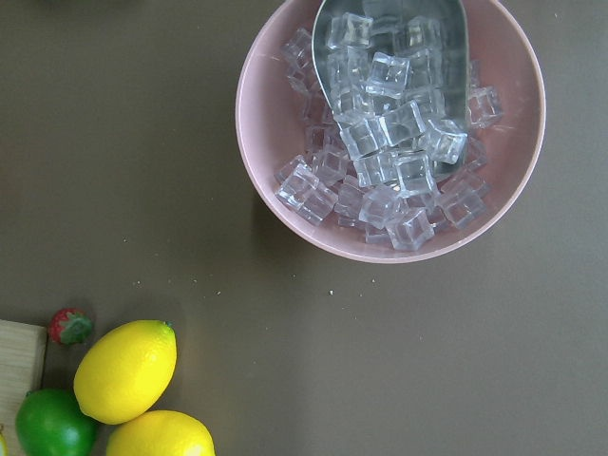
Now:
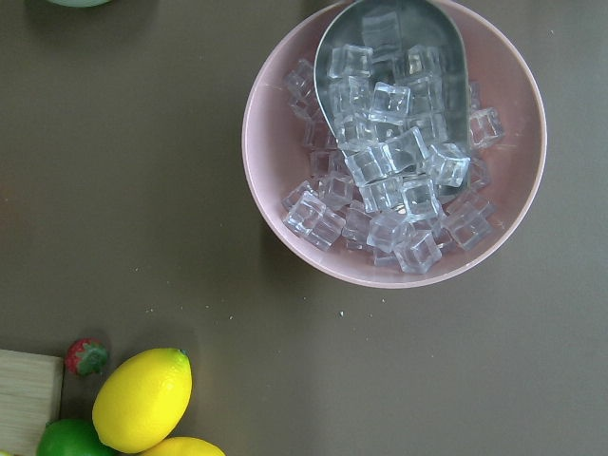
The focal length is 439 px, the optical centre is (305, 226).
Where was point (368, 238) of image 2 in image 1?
[360, 214]
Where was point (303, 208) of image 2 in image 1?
[296, 180]
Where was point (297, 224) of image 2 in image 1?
[289, 198]
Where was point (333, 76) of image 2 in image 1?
[332, 46]
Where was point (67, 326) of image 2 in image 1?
[52, 295]
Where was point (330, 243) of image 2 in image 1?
[321, 218]
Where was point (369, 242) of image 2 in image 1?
[361, 218]
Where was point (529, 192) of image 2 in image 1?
[525, 171]
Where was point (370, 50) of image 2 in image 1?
[370, 20]
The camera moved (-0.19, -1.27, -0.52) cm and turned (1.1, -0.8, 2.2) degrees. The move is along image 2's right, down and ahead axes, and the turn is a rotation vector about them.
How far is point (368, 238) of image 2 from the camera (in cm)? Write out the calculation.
Same point in image 1: (360, 214)
Lens distortion: small
Corrected for the turn = (360, 214) rotated by (-1.1, 0.8, -2.2) degrees = (366, 220)
Parallax in y = 220 − 238 = -18 px
Pixels from centre = 220 − 226 = -6 px
Depth = (focal length × move down − pixels from centre × move ahead) / parallax = (439 × (-1.27) − (-6) × (-0.52)) / (-18) = (-557.53 − 3.12) / (-18) = -560.65 / (-18) = 31.1 cm
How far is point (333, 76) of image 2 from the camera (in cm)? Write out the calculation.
Same point in image 1: (332, 46)
Lens distortion: small
Corrected for the turn = (332, 46) rotated by (-1.1, 0.8, -2.2) degrees = (331, 55)
Parallax in y = 55 − 76 = -21 px
Pixels from centre = 55 − 226 = -171 px
Depth = (focal length × move down − pixels from centre × move ahead) / parallax = (439 × (-1.27) − (-171) × (-0.52)) / (-21) = (-557.53 − 88.92) / (-21) = -646.45 / (-21) = 30.8 cm
